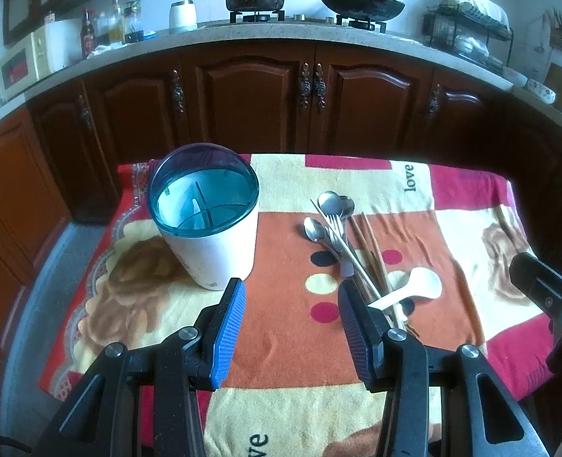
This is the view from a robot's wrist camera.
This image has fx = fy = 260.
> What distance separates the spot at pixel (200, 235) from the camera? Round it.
~23 centimetres
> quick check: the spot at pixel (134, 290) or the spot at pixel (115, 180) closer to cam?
the spot at pixel (134, 290)
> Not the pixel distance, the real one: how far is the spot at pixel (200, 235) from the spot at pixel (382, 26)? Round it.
~106 centimetres
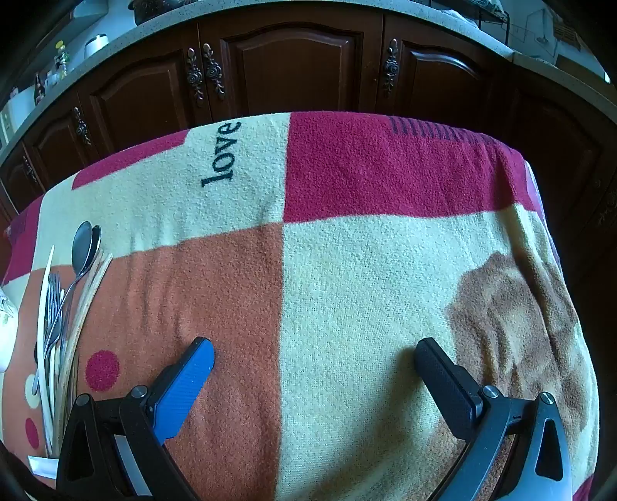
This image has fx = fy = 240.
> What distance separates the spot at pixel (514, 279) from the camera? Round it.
~13 centimetres
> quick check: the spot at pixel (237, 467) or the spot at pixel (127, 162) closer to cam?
the spot at pixel (237, 467)
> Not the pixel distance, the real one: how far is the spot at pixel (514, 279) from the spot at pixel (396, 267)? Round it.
~10 centimetres
